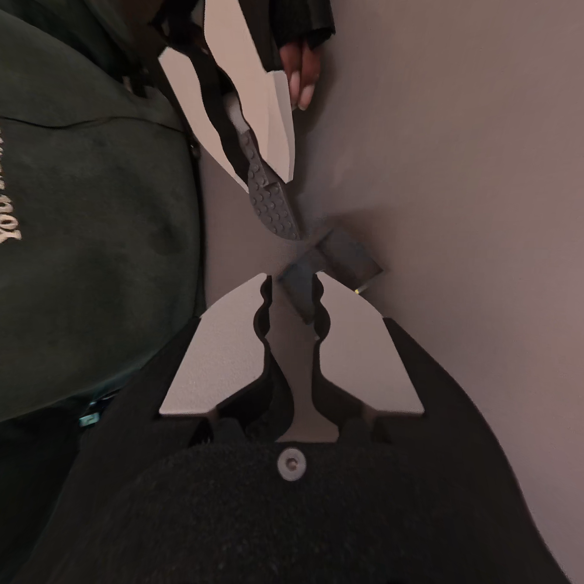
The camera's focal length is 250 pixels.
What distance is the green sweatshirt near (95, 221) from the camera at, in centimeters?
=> I'd estimate 24.6 cm.
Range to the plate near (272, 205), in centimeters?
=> It's roughly 17.1 cm from the lens.
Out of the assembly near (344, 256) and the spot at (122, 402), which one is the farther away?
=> The assembly near (344, 256) lies farther out.
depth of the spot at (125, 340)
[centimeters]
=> 28.2 cm or so.
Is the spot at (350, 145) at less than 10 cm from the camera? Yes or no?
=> No
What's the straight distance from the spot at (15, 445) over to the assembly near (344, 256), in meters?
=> Straight line: 0.355 m.
